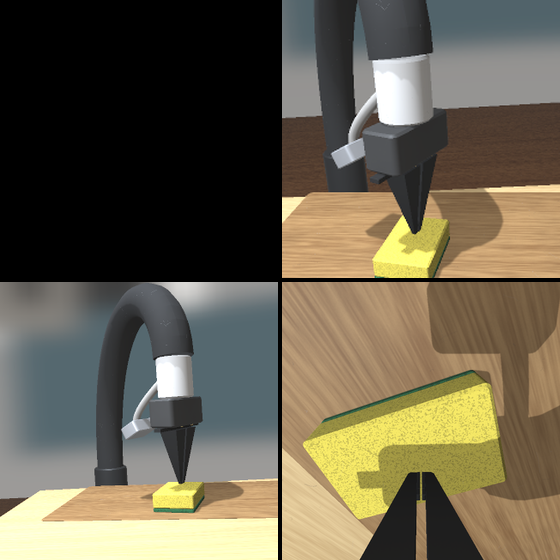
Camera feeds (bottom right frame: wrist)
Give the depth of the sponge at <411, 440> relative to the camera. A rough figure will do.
It's roughly 4 in from the lens.

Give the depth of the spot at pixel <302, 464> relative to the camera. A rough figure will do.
It's roughly 6 in from the lens.

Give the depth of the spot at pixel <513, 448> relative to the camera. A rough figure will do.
It's roughly 6 in from the lens.

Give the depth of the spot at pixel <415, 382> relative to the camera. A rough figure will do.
It's roughly 5 in from the lens.

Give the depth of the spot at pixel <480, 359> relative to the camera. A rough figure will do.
It's roughly 5 in from the lens.

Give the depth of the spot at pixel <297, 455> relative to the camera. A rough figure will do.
It's roughly 6 in from the lens.

